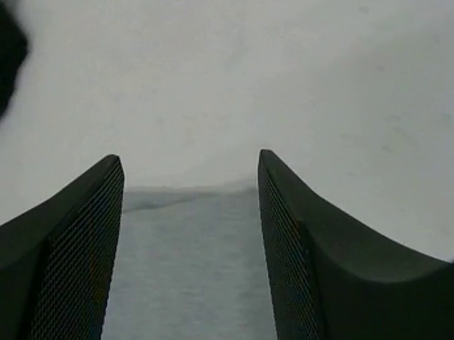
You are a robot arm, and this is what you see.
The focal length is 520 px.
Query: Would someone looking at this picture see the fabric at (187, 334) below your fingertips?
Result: Yes.
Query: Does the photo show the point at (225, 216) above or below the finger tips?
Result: The point at (225, 216) appears below the finger tips in the photo.
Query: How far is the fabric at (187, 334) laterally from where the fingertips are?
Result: It's 8 millimetres to the left.
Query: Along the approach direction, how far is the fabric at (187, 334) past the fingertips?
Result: Roughly 20 millimetres ahead of the tips.
